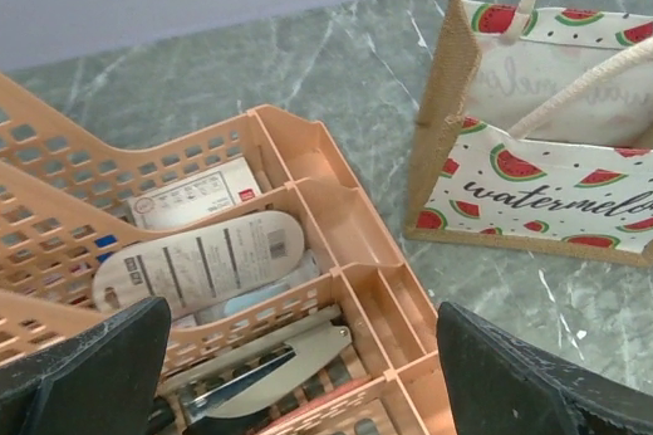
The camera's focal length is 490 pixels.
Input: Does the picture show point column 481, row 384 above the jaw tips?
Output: No
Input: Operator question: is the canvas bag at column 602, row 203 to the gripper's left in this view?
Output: No
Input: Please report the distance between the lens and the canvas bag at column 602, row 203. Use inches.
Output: 14.4
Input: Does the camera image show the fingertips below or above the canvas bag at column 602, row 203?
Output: Below
